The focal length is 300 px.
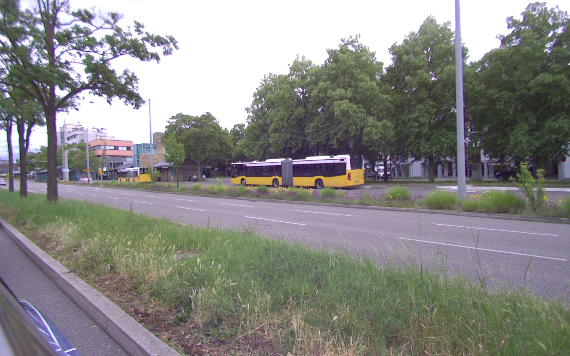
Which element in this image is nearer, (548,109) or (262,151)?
(548,109)

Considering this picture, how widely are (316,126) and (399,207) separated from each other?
17.5m

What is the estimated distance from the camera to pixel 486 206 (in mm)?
11480

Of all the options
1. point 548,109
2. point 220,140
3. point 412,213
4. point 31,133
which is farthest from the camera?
point 220,140

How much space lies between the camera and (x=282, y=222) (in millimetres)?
9847

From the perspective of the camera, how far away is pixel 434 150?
88.7 feet

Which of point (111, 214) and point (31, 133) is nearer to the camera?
point (111, 214)

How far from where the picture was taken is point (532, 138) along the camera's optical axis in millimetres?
24220

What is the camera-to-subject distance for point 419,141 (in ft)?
90.6

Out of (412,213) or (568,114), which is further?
(568,114)

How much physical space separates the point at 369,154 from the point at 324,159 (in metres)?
5.68

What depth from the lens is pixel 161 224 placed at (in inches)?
291

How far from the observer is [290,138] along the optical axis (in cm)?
3430

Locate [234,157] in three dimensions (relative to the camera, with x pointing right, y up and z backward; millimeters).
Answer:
(-11906, 4820, -76450)

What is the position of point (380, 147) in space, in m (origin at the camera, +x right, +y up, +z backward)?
(9.08, 2.57, -27.00)

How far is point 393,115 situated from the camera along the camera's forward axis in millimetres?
29993

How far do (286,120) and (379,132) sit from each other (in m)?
11.3

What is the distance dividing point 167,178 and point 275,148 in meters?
33.8

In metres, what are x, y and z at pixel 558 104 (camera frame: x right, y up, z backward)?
(22.66, 5.76, -24.15)

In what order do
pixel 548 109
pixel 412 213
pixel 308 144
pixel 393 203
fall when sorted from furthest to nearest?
1. pixel 308 144
2. pixel 548 109
3. pixel 393 203
4. pixel 412 213

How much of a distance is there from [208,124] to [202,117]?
14.0 feet

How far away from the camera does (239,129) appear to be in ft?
262

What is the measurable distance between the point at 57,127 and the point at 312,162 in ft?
65.0
